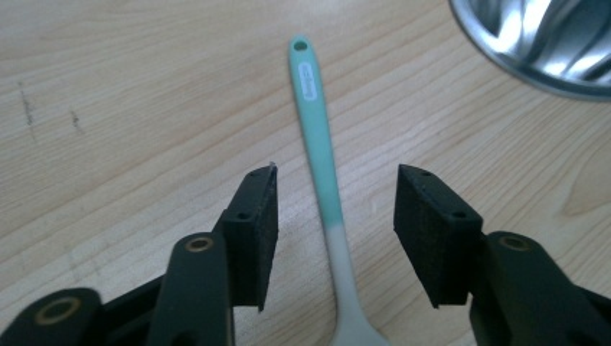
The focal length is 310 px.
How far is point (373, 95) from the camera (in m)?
0.17
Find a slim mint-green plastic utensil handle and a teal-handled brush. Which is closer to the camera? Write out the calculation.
Slim mint-green plastic utensil handle: pixel (301, 56), depth: about 17.0 cm
Teal-handled brush: pixel (355, 332), depth: about 12.6 cm
Compare the depths: 12.6 < 17.0
Closer: teal-handled brush
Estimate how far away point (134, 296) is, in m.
0.06
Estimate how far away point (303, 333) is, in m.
0.13
